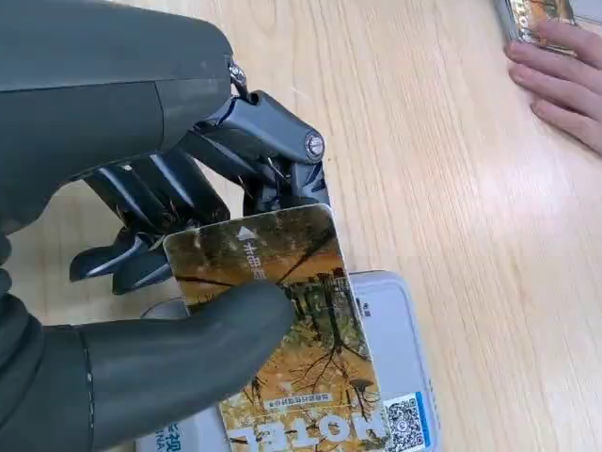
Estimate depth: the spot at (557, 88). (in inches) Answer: 10 inches.
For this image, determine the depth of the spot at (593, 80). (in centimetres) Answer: 25 centimetres.
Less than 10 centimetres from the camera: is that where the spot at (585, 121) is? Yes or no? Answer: No.
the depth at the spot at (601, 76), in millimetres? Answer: 249 millimetres.
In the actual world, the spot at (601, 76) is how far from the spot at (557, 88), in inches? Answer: 1 inch.
